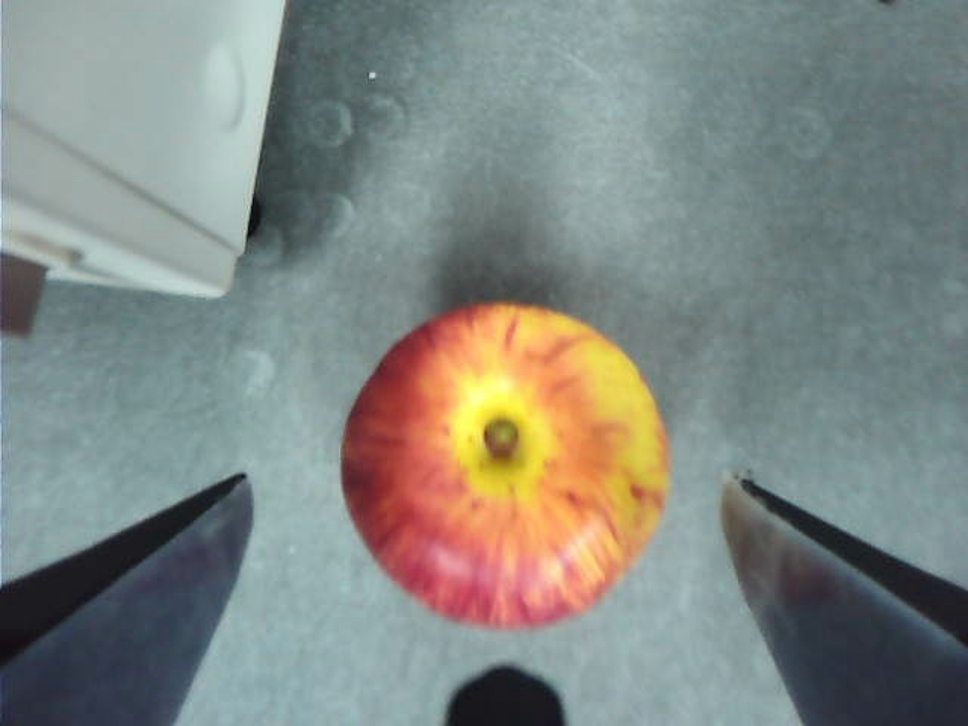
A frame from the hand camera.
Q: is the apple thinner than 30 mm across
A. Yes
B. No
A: B. No
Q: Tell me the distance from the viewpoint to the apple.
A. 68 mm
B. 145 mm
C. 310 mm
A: B. 145 mm
